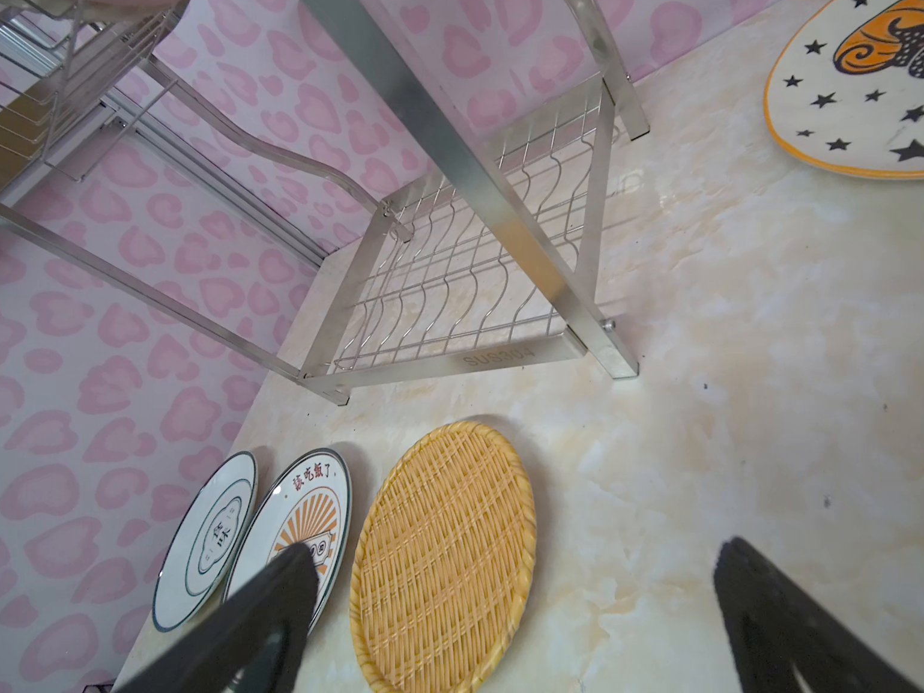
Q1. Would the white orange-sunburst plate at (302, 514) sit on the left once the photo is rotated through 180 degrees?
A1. no

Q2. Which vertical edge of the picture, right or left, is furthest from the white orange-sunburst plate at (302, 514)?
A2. right

